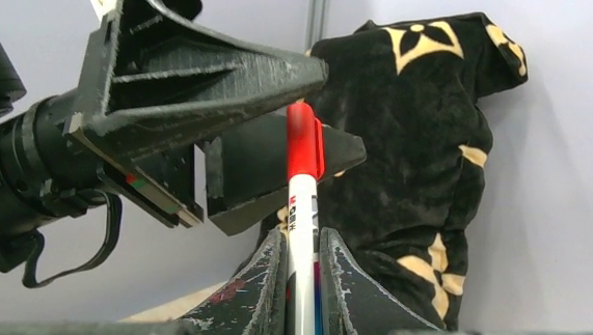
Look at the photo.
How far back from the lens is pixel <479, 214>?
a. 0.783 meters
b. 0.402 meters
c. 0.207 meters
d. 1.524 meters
a
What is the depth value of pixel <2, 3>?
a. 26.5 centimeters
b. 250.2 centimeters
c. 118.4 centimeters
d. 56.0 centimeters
d
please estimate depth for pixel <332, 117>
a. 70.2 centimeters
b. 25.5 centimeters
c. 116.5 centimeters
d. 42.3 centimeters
a
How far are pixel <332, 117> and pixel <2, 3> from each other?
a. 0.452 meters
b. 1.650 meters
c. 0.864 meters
a
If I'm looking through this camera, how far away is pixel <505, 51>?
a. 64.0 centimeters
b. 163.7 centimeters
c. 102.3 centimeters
a
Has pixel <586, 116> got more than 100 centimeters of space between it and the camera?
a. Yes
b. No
b
